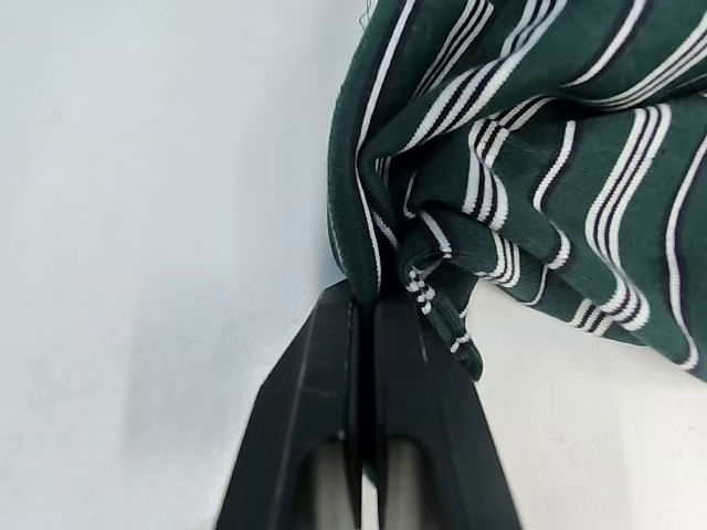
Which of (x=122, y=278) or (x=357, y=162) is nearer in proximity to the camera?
(x=357, y=162)

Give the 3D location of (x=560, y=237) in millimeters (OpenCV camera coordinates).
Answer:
(59, -13, 95)

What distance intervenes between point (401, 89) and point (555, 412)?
0.352ft

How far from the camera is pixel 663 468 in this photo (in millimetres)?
110

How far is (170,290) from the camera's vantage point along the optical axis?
0.101m

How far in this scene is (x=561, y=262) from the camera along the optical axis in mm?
95

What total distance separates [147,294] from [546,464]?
0.136 m

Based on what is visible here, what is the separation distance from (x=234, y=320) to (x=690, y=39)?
15.1cm

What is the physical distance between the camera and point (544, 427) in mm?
109

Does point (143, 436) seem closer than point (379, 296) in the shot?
No

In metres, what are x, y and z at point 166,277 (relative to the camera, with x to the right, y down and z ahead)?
(-0.056, -0.002, 0.101)

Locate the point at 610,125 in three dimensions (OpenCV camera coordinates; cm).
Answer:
(7.9, -4.8, 10.2)

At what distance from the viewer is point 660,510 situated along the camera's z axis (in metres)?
0.108

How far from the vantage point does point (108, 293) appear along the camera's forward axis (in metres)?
0.100

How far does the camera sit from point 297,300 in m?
0.101

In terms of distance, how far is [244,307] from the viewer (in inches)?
3.94

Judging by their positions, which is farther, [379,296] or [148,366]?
[148,366]

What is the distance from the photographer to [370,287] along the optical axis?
0.249 ft

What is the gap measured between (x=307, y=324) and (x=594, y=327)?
9.7 centimetres
